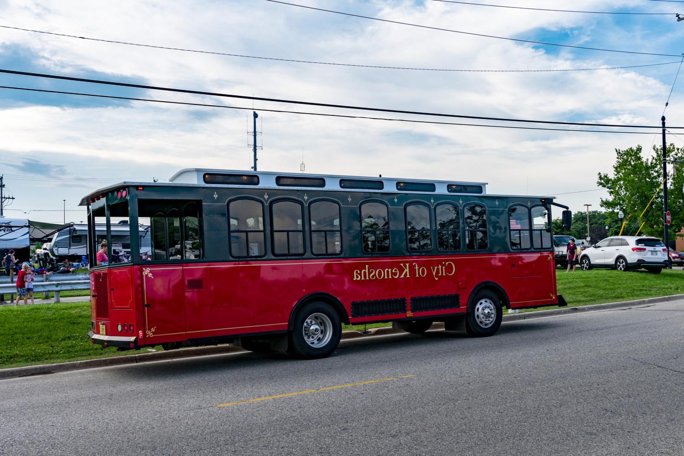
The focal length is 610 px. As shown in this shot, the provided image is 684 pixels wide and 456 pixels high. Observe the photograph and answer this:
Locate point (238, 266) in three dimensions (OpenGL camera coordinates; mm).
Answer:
(-1681, -624, -9945)

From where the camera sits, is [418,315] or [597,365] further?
[418,315]

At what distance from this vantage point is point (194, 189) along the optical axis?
382 inches

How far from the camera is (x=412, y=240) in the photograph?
12.0m

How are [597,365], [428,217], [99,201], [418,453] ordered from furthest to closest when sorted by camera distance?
1. [428,217]
2. [99,201]
3. [597,365]
4. [418,453]

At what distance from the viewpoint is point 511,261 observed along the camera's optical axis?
43.9ft

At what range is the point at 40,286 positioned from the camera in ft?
58.7

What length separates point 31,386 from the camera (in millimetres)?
8977

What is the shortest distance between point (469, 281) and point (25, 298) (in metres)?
13.3

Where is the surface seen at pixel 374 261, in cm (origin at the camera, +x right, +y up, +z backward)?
(61, -62, -1144)

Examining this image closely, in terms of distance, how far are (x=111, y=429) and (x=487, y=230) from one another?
9.01 metres

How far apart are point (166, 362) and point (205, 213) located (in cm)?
302

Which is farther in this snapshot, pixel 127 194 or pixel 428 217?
pixel 428 217

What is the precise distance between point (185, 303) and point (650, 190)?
140 feet

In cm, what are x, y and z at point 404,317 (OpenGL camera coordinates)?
(120, -171, -1177)

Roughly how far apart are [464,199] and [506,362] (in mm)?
4406

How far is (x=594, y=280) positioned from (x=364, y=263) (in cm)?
1538

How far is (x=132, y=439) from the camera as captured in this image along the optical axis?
580cm

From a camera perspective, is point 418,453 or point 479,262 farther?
point 479,262

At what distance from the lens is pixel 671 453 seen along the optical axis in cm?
508

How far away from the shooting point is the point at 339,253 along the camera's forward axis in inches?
434

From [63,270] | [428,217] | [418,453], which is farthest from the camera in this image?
[63,270]

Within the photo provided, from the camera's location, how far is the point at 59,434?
19.9 feet
